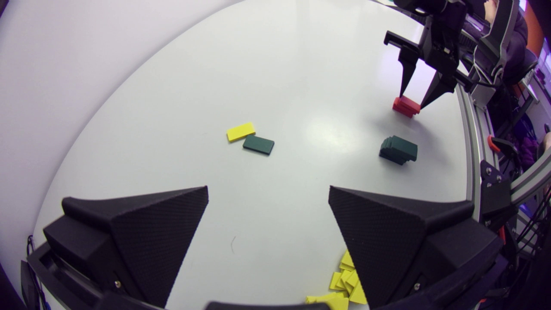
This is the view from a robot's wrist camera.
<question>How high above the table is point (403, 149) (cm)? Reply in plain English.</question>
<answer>Its height is 3.5 cm.</answer>
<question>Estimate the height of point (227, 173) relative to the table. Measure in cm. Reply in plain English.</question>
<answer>Its height is 0.0 cm.</answer>
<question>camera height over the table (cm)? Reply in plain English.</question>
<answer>The camera is at 24.2 cm.</answer>
